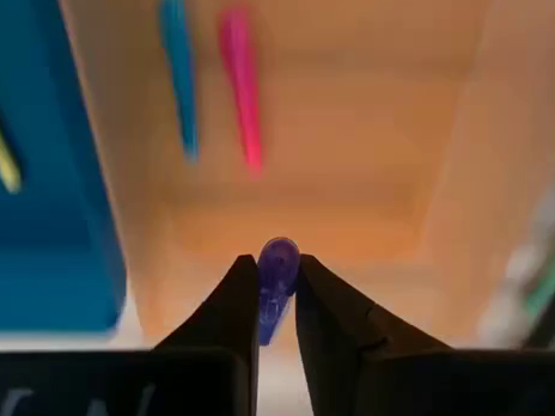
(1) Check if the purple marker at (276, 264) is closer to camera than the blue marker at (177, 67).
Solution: Yes
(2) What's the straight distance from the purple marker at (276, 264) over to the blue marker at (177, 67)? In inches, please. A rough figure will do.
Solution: Around 5 in
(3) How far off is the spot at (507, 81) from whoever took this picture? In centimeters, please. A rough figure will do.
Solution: Around 21 cm
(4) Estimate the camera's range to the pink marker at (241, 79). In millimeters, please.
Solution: Around 193 mm
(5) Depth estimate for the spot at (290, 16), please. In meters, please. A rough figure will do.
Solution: Around 0.19 m
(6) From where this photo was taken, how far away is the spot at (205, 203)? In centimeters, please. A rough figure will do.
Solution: Around 24 cm
